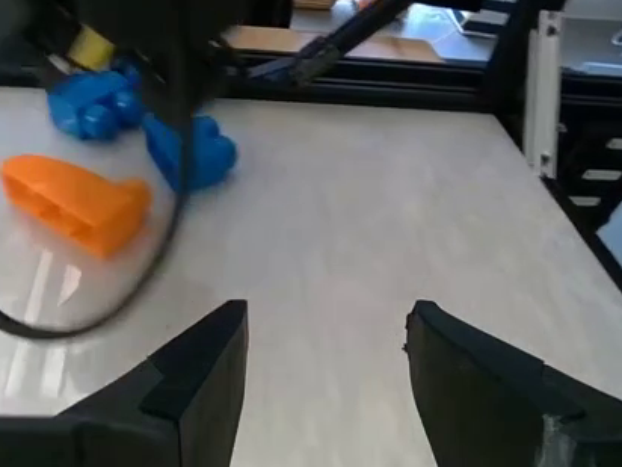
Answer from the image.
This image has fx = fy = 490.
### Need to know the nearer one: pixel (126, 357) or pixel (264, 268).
pixel (126, 357)

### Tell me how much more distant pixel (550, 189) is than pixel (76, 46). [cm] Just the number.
24.6

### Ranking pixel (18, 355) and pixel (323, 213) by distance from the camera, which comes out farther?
pixel (323, 213)

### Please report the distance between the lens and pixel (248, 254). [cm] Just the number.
33.9

